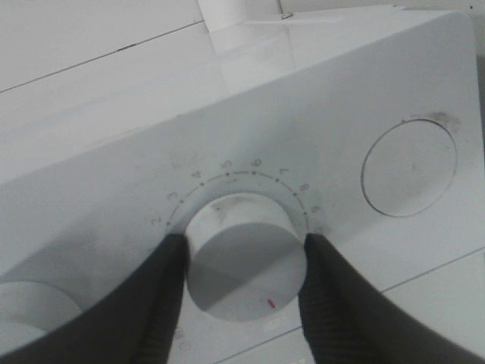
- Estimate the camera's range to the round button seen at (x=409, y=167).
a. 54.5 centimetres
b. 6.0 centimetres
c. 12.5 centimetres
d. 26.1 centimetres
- c
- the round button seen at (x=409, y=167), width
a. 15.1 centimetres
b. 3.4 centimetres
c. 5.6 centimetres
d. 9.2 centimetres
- b
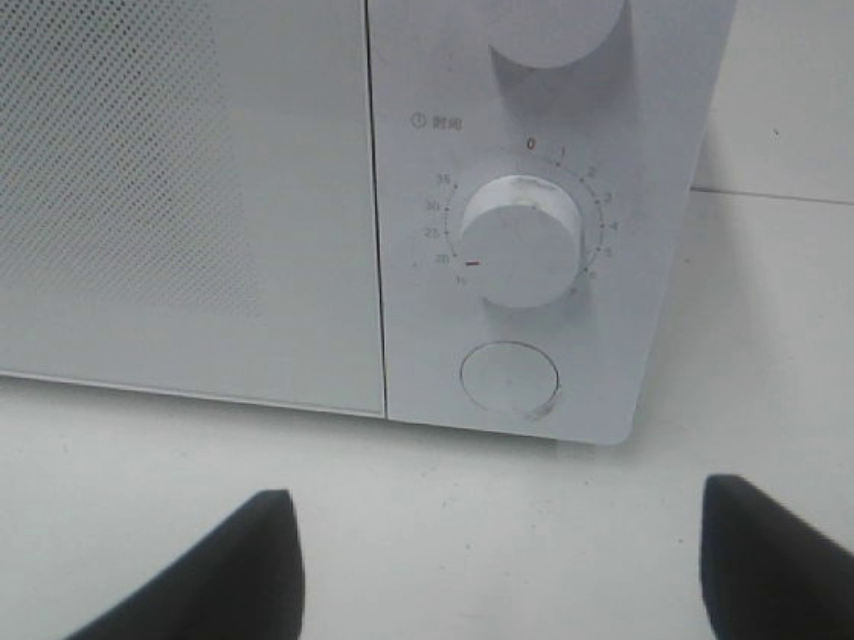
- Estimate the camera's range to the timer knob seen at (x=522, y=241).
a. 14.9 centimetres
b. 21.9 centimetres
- b
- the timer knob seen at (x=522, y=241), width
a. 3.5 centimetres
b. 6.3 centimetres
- a
